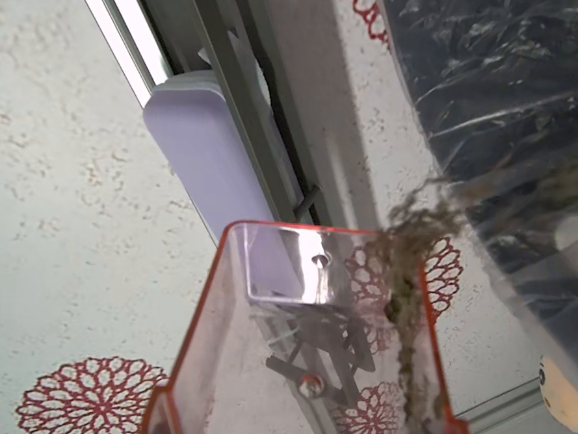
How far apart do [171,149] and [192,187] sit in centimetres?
3.0

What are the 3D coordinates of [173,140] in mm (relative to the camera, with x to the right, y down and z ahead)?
(-68, -43, 262)

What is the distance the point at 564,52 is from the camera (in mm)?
151

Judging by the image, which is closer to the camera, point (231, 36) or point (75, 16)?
point (231, 36)

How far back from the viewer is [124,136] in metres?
0.35

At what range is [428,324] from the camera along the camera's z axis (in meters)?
0.11

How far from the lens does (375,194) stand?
0.46 meters

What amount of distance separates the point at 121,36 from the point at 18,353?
322mm

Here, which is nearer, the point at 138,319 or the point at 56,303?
the point at 56,303

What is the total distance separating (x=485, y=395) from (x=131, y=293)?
65.3 centimetres

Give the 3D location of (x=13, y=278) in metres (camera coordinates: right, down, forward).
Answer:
(-0.240, 0.049, 0.390)

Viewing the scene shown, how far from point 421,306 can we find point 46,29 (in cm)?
29.8

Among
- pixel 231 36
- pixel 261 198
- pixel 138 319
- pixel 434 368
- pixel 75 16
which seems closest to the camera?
pixel 434 368

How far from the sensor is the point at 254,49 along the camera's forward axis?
0.741ft

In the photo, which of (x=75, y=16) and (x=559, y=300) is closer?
(x=559, y=300)

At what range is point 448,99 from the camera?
0.566 ft

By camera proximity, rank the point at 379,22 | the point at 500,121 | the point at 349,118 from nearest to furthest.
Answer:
the point at 500,121
the point at 379,22
the point at 349,118

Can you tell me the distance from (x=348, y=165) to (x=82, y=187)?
0.780 feet

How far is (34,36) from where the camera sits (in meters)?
0.29

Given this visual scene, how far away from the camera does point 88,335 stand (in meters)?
0.45

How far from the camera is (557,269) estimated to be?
0.484 ft

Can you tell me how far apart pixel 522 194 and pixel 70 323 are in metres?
0.42

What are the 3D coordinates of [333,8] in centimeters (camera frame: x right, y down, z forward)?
(3.6, -15.5, 34.1)
